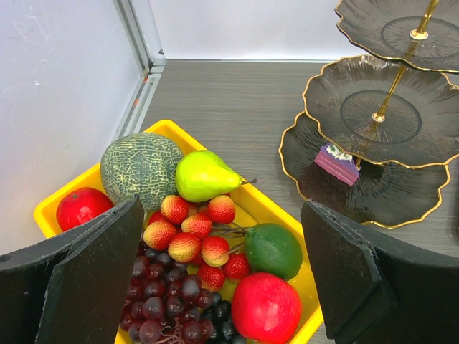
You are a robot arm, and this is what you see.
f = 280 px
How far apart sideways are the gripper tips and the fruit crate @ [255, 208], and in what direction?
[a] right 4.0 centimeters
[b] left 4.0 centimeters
a
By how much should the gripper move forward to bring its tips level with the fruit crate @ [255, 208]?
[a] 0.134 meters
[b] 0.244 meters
a
